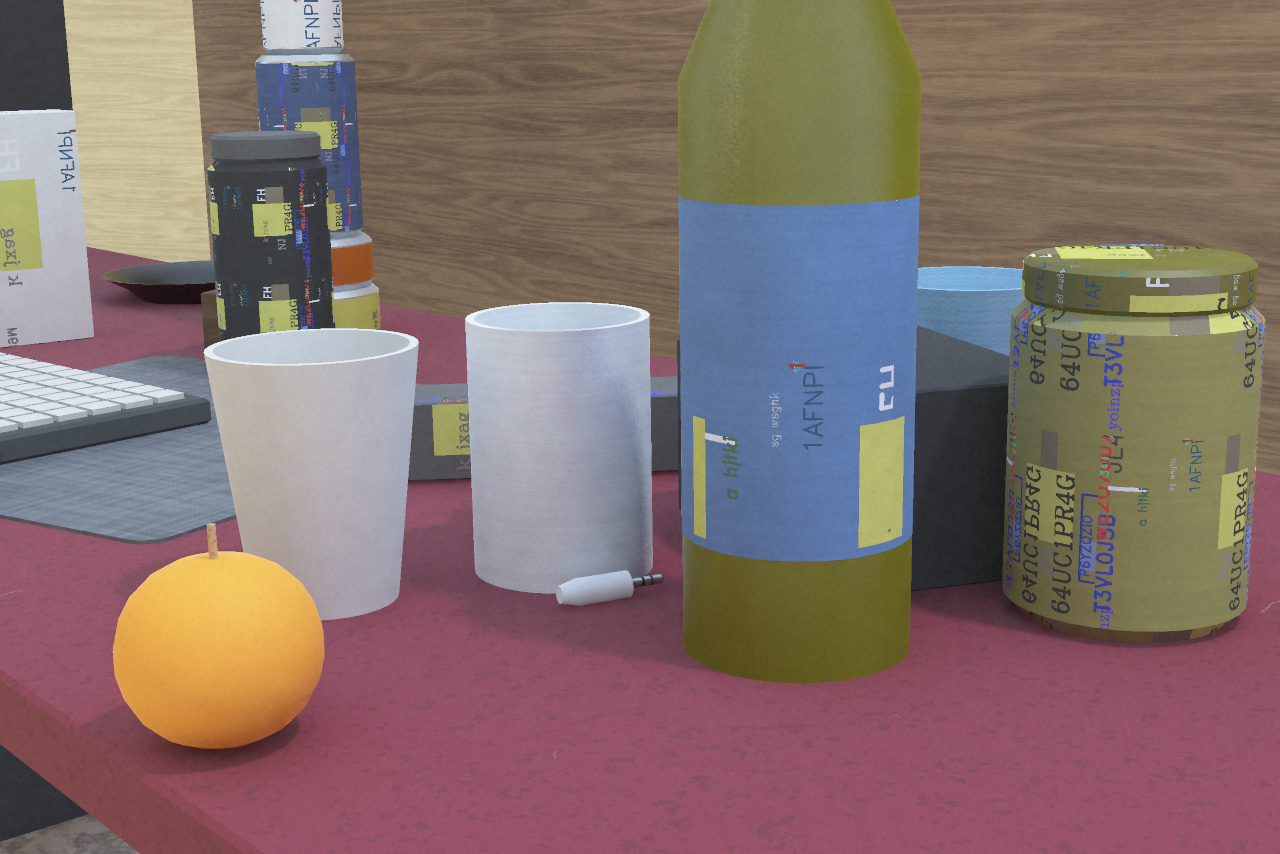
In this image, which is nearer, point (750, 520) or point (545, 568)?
point (750, 520)

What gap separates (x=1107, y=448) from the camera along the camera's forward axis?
21.77 inches

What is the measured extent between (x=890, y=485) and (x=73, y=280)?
0.811 m

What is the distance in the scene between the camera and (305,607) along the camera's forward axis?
49.1cm

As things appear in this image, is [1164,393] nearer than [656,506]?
Yes

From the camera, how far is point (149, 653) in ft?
1.545

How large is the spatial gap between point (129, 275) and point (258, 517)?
0.876 meters

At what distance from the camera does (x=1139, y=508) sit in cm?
55.4

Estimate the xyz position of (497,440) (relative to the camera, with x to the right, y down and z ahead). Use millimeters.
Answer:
(-52, 5, 625)

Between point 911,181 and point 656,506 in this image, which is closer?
point 911,181

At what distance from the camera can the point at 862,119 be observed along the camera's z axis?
503 mm

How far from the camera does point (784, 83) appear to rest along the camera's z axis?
498mm

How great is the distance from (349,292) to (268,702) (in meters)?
0.711

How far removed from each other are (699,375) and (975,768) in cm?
14.7

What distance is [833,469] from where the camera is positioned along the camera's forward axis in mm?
524

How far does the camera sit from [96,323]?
126.5cm

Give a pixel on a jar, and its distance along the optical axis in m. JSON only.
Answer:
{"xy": [1132, 440], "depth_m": 0.550}

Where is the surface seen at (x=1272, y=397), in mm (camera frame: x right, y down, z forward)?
(354, -16, 956)
